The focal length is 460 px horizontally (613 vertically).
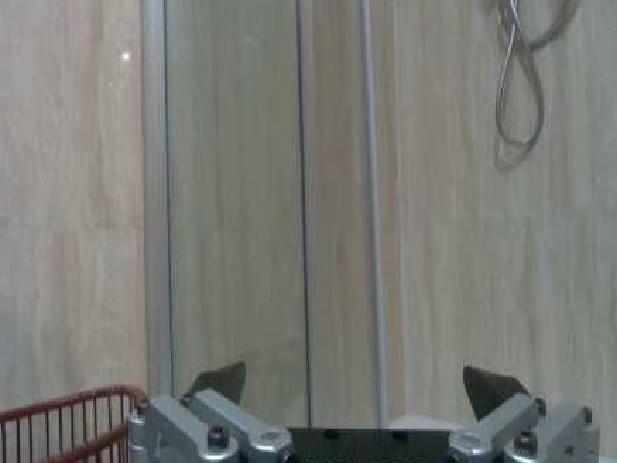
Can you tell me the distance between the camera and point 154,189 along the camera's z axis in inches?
33.11

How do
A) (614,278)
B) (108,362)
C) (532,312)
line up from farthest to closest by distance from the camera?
(532,312)
(614,278)
(108,362)

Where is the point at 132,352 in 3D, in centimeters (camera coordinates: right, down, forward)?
(-30.7, 15.8, 82.1)

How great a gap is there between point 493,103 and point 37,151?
3.490 ft

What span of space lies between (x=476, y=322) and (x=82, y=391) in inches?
37.44

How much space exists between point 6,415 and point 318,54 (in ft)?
1.864

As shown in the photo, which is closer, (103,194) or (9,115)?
(9,115)

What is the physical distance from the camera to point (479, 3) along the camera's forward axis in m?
1.269

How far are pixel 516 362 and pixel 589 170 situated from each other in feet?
1.315

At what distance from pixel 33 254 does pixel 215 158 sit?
12.27 inches

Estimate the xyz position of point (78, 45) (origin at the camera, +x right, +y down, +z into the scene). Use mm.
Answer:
(-390, -237, 797)

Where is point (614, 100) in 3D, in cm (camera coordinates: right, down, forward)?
(72.3, -23.1, 104.5)

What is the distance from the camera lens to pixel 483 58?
4.113ft

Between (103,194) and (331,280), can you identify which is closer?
(331,280)

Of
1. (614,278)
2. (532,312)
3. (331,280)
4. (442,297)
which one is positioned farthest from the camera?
(442,297)

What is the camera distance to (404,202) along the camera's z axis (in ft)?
4.576

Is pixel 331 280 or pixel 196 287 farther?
pixel 196 287

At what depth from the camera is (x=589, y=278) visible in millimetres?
1059

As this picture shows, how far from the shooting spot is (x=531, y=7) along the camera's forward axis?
117.9 centimetres

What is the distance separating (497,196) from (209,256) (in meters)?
0.768

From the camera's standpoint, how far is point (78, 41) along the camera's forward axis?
31.38 inches

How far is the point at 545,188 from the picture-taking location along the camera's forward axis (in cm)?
113.5

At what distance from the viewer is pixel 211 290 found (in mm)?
913
